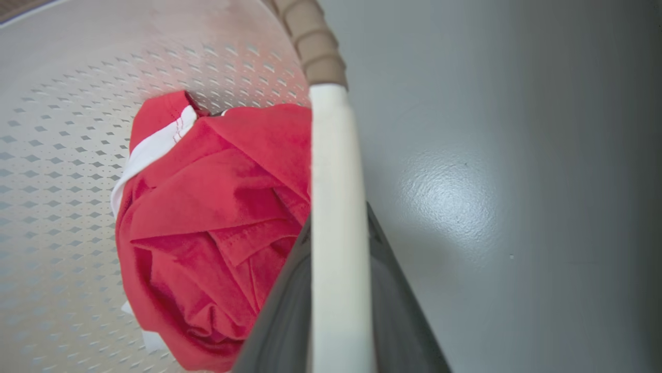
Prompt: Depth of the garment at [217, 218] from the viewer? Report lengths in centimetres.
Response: 14.4cm

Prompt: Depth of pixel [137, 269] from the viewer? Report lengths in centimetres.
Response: 15.8cm

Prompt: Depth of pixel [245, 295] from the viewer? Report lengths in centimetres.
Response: 14.8cm

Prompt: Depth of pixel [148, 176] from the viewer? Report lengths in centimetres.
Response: 16.9cm

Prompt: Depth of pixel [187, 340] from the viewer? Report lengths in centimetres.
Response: 15.5cm

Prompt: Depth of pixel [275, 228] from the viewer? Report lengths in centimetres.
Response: 15.7cm

